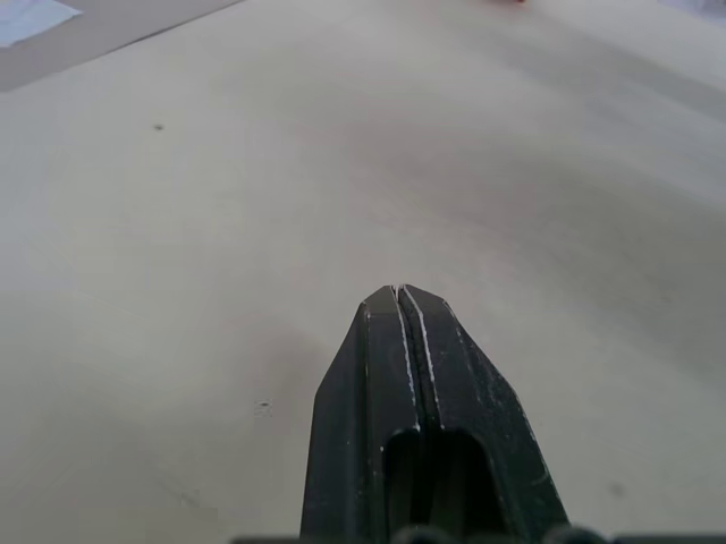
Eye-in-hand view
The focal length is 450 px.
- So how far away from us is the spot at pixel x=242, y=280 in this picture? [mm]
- It's 144 millimetres away.
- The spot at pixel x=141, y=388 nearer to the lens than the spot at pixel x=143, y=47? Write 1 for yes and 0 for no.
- 1
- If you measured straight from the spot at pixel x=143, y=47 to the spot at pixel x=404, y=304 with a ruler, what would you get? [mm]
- roughly 227 millimetres
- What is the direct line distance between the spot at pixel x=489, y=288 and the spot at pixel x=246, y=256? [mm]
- Straight line: 86 millimetres.
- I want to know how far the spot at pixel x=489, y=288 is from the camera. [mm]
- Looks like 161 millimetres.
